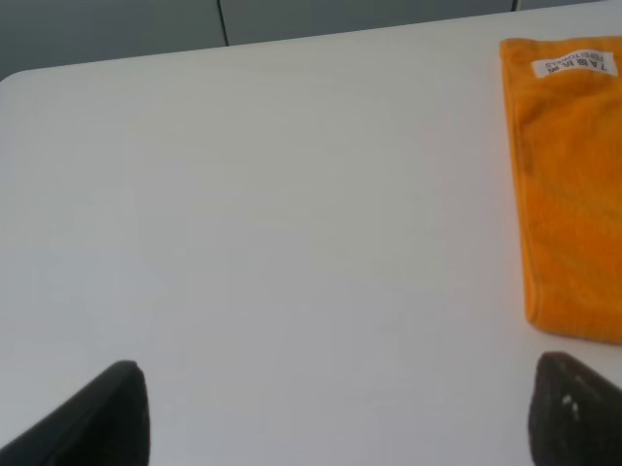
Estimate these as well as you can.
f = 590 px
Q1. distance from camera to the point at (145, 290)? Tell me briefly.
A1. The point at (145, 290) lies at roughly 0.456 metres from the camera.

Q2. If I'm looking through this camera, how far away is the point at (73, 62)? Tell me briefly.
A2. Seen from the camera, the point at (73, 62) lies at a depth of 0.776 metres.

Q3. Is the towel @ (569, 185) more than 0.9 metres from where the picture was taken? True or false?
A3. False

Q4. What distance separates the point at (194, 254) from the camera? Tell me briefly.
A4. Along the camera's viewing axis, the point at (194, 254) is 0.476 metres out.

